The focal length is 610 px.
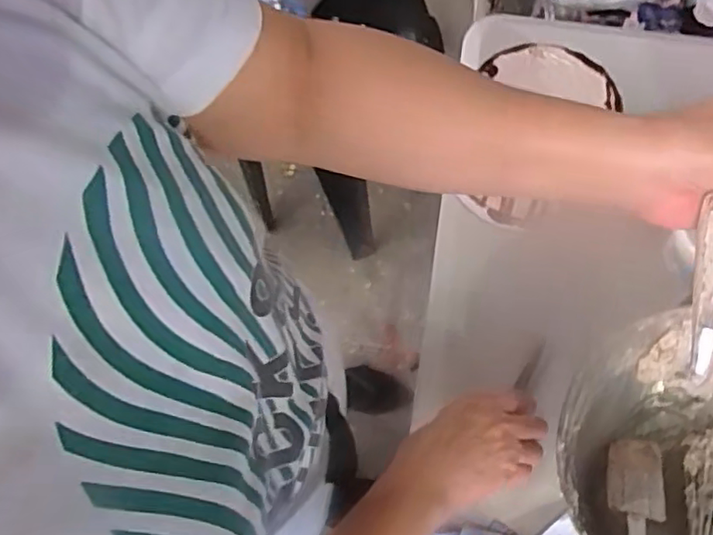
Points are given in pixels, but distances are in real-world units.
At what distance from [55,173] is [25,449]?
8.8 cm

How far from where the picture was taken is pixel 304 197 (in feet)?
4.813

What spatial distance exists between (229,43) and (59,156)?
0.370 ft

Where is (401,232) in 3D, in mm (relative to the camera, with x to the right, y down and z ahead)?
(109, -74, 1382)

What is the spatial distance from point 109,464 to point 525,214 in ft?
1.584

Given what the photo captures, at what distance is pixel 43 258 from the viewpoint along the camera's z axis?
21.9cm

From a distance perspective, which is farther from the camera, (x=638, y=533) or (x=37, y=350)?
(x=638, y=533)

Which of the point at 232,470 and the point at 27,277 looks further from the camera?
the point at 232,470

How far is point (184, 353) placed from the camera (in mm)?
264

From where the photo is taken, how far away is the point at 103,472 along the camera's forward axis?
0.231 metres

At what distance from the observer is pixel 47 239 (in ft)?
0.722

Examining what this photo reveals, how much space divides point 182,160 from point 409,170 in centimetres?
15.0

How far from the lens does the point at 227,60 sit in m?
0.305

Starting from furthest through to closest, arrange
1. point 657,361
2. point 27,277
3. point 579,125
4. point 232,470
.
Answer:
point 657,361 > point 579,125 > point 232,470 > point 27,277

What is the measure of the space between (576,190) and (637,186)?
35 mm

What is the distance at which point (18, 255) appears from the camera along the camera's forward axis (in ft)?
0.698

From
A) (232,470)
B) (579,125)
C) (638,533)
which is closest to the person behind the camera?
(232,470)

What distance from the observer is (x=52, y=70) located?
229 mm

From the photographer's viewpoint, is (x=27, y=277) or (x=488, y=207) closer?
(x=27, y=277)

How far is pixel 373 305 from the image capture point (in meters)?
1.362

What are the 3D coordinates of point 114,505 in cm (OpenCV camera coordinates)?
(-8.3, 8.4, 22.9)

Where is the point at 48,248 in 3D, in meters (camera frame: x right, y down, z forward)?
(-0.096, -0.005, 0.220)

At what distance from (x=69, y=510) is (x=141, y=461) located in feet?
0.097
